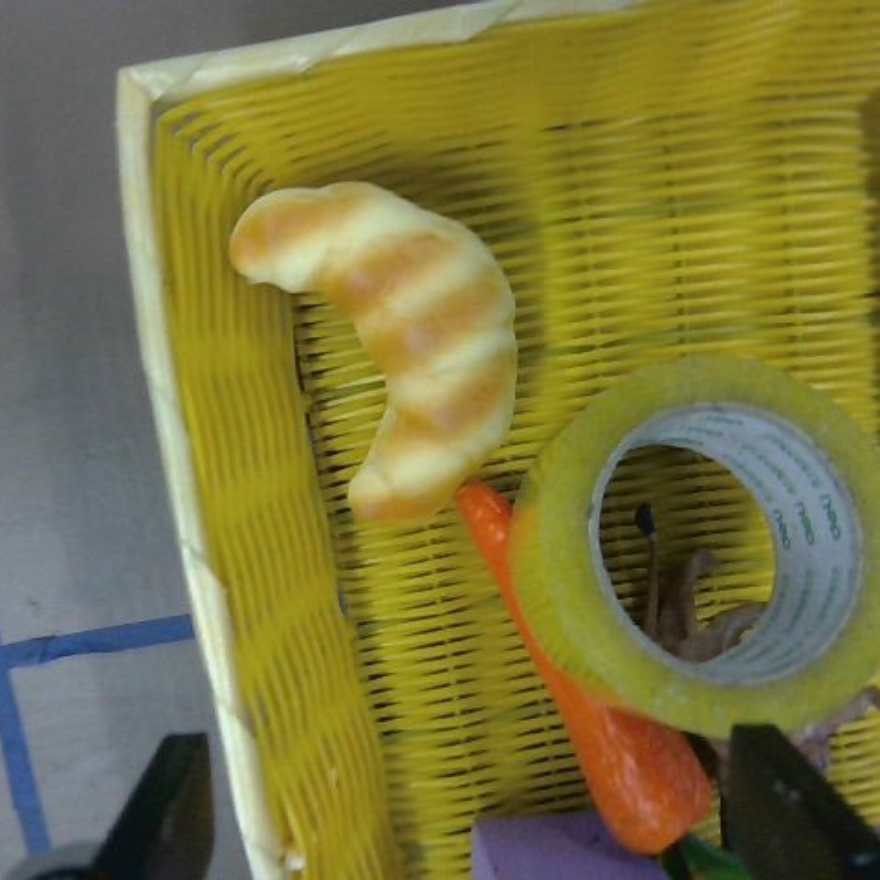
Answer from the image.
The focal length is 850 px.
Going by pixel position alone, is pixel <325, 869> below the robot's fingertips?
Yes.
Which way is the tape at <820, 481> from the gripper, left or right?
For the tape at <820, 481>, it's right.
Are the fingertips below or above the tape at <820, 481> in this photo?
In the photo, the fingertips are below the tape at <820, 481>.
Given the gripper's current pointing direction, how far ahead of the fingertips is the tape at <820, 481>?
Approximately 10.3cm.
